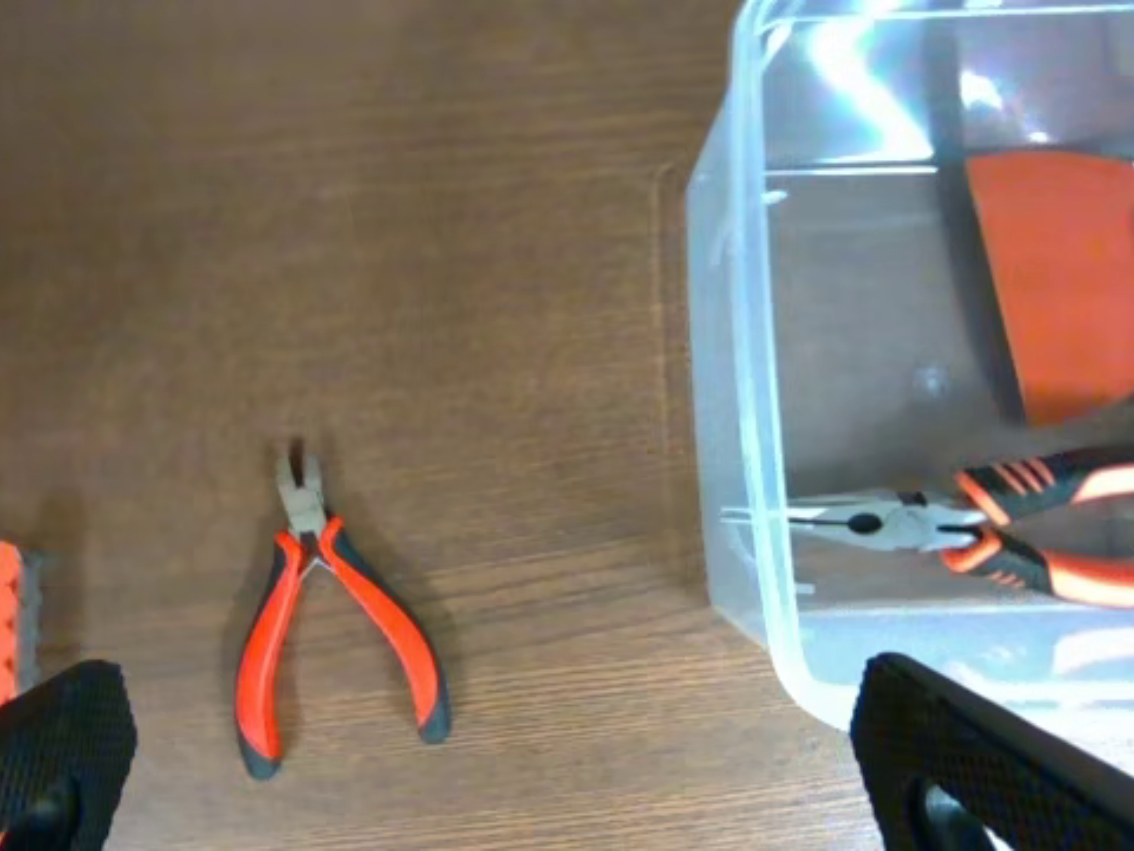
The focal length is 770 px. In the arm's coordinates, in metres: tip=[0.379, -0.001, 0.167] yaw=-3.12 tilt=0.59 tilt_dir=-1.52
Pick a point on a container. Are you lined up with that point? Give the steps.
Container: pixel (856, 386)
Spot straight below the gripper: (504, 589)
Error right in the picture ≈ 0.127 m
Error up in the picture ≈ 0.073 m
Picture right, in the arm's axes = (cos(yaw), sin(yaw)) = (cos(-3.12), sin(-3.12)) = (-1.000, -0.022)
Picture up, in the arm's axes = (-sin(yaw), cos(yaw)) = (0.022, -1.000)
Move = error right × picture right + error up × picture up = 0.127 × (-1.000, -0.022) + 0.073 × (0.022, -1.000) = (-0.125, -0.076) m
Goal = tip + move = (0.379, -0.001) + (-0.125, -0.076) = (0.254, -0.077) m
Distance to move = √((-0.125)² + (-0.076)²) = 0.146 m
Lined up (within 0.02 m)? 0.146 ≥ 0.02, so no
